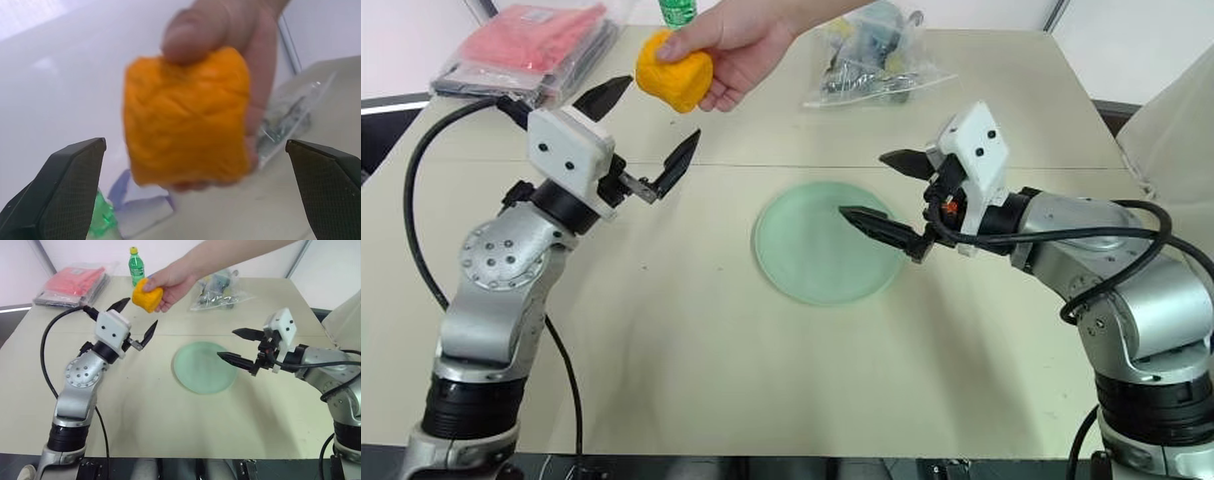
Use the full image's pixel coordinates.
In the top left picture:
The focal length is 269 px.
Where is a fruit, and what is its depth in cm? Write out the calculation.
Pixel: (187, 116)
Edge pixels: (122, 124), (246, 112)
Apparent span = sqrt((246 - 122)**2 + (124 - 112)**2) = 125 px
Real span ~ 5.0 cm
Depth = focal length * real span / apparent span = 269 * 5.0 / 125 = 10.8 cm
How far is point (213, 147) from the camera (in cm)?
10.6
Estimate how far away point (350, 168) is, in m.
0.07
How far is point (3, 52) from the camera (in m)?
0.58
